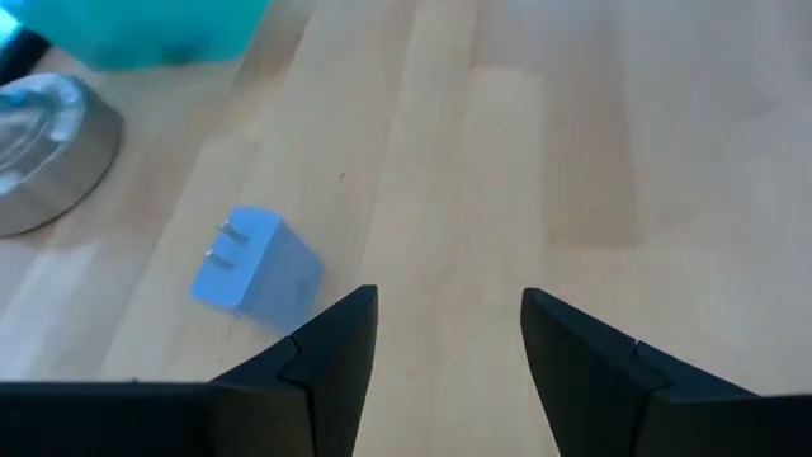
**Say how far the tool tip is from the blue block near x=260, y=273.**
9.8 centimetres

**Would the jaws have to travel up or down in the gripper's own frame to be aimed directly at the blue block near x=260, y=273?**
down

